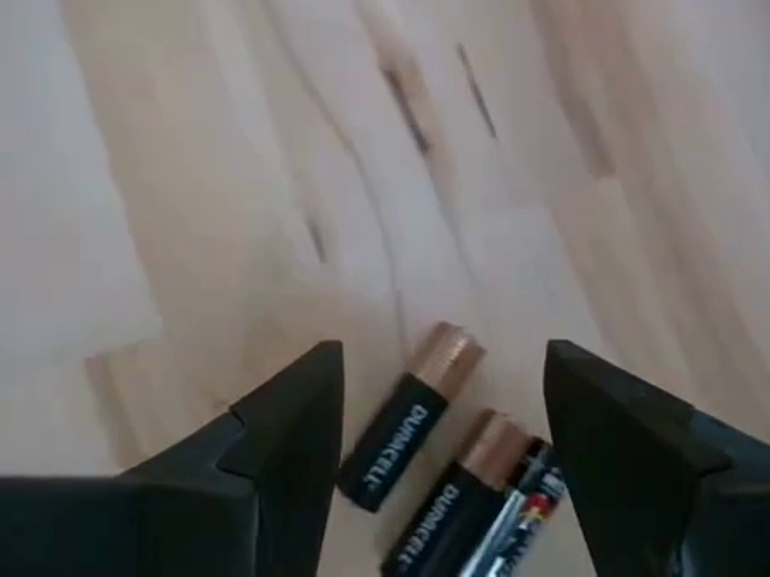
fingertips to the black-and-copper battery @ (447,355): 3.0 cm
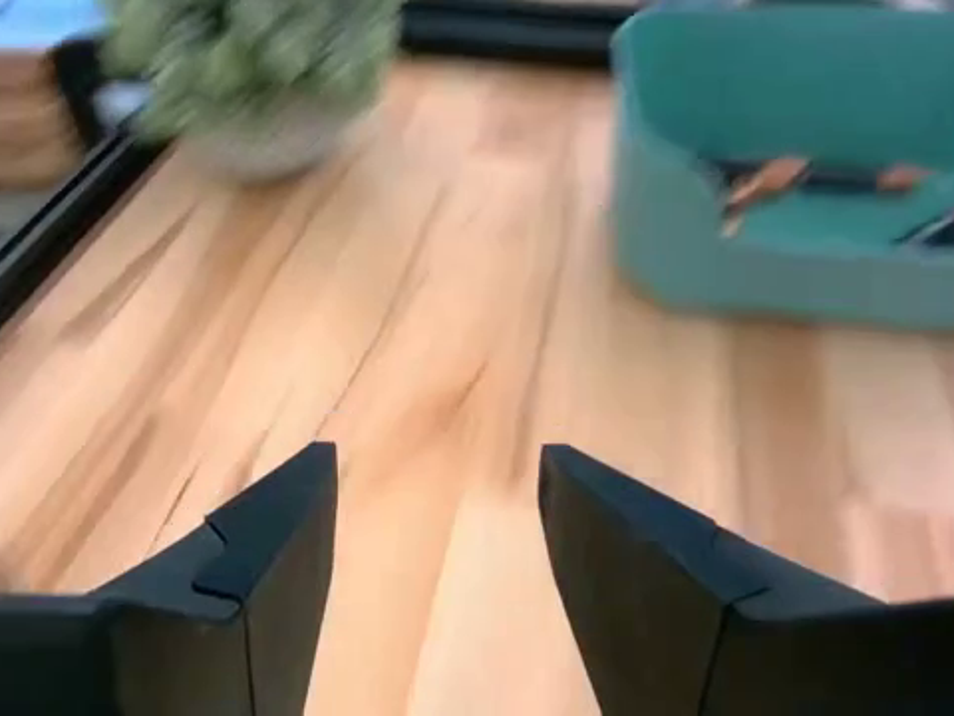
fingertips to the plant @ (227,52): 23.5 cm
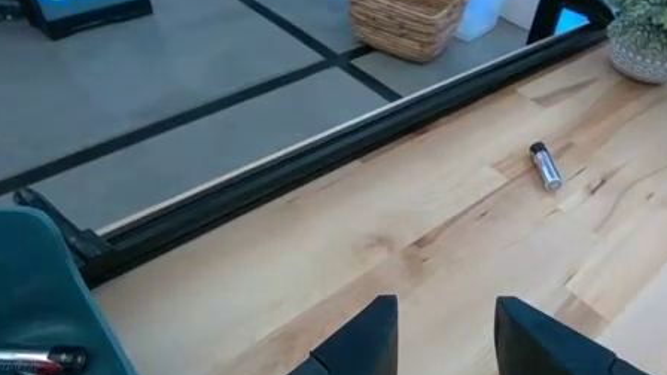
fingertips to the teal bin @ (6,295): 25.5 cm
